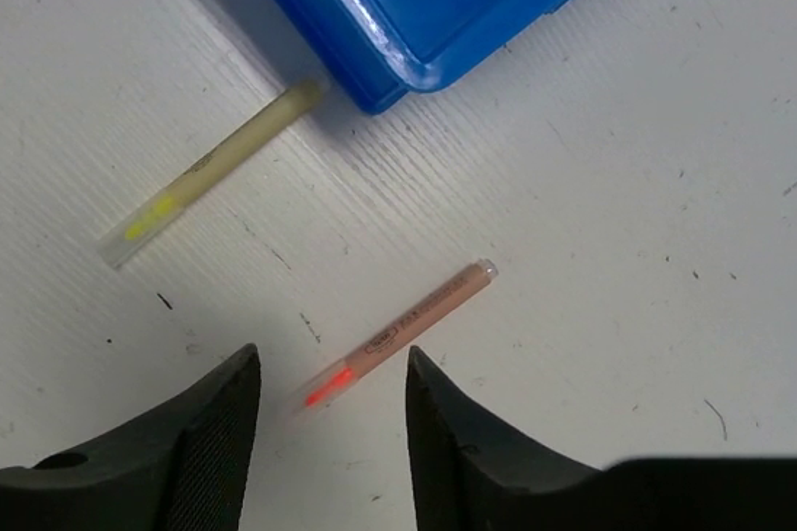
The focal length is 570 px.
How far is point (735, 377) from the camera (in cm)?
30.0
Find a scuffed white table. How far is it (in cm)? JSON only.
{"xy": [617, 300], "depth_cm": 28.2}
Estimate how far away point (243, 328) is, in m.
0.256
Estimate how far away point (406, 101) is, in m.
0.250
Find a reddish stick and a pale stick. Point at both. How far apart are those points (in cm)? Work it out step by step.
Reddish stick: pixel (399, 329), depth ≈ 26.4 cm
Pale stick: pixel (213, 170), depth ≈ 23.7 cm
Gap in the image plane ≈ 10.4 cm
Depth gap = 26.4 - 23.7 = 2.7 cm
Distance = √(gap in the image plane² + depth gap²) = √(10.4² + 2.7²) = 10.7 cm
